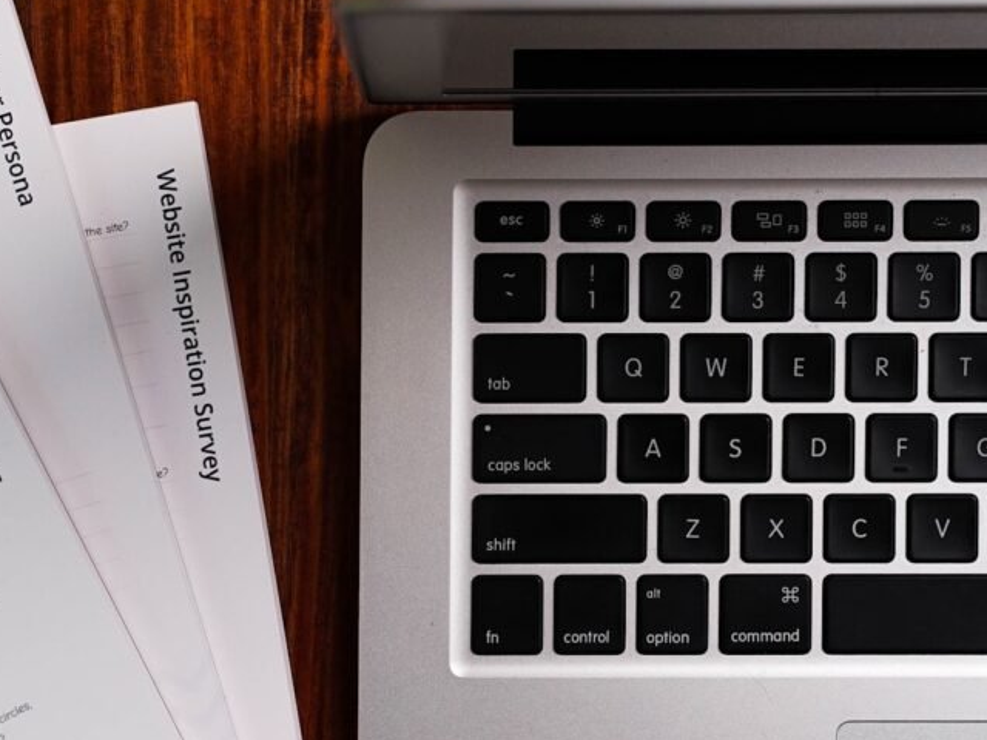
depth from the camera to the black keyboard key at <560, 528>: 38.5 centimetres.
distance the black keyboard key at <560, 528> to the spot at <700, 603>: 3.8 centimetres.
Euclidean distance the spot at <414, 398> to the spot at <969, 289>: 13.3 centimetres.
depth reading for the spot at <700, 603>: 38.5 centimetres.
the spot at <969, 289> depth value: 38.3 centimetres.
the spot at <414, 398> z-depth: 38.8 centimetres.
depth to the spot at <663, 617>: 38.5 centimetres.
